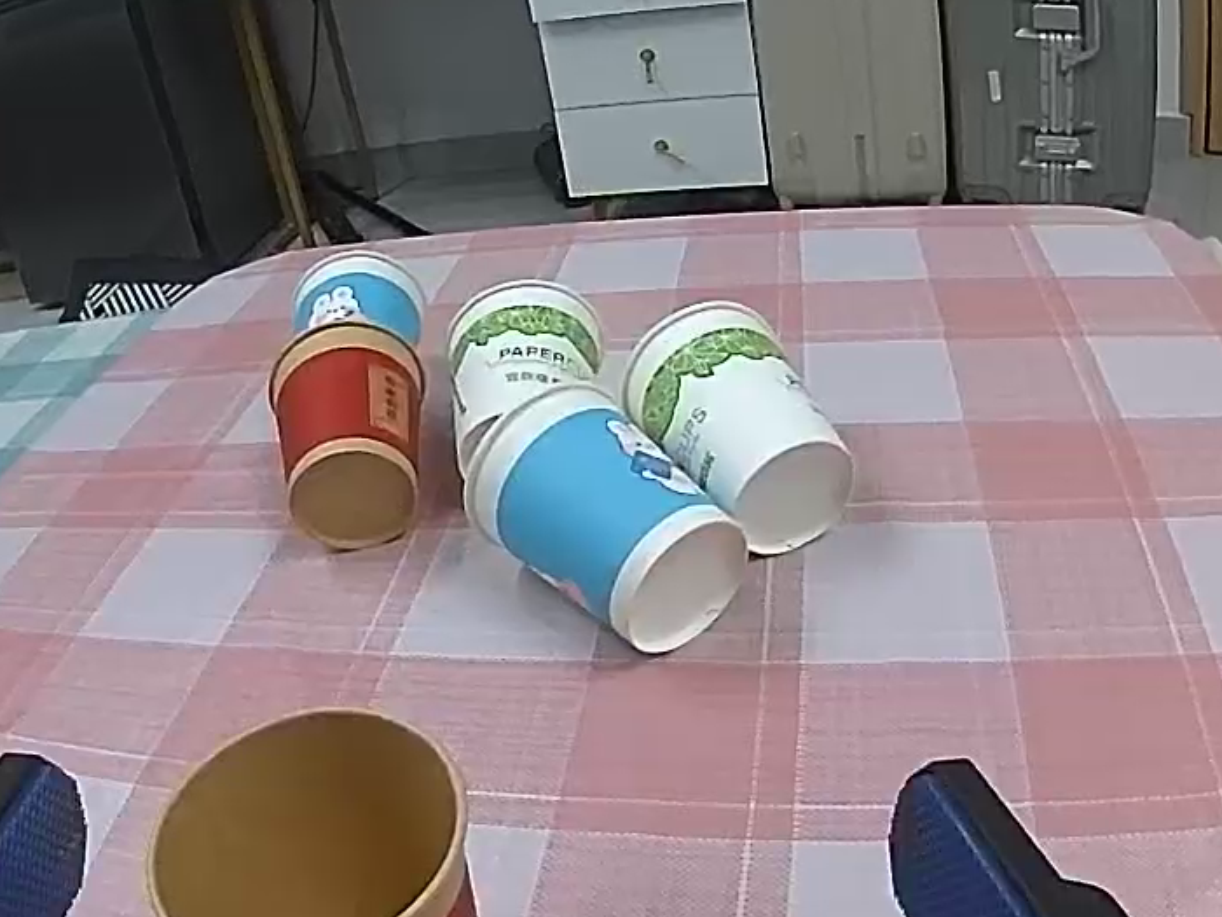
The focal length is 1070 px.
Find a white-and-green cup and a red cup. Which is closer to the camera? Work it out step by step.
White-and-green cup: at (714, 388), depth ≈ 40.2 cm
Red cup: at (346, 388), depth ≈ 46.3 cm
Depths: 40.2 < 46.3
Answer: white-and-green cup
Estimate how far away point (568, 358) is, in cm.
46.3
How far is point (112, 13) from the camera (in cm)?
193.2
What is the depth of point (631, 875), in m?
0.298
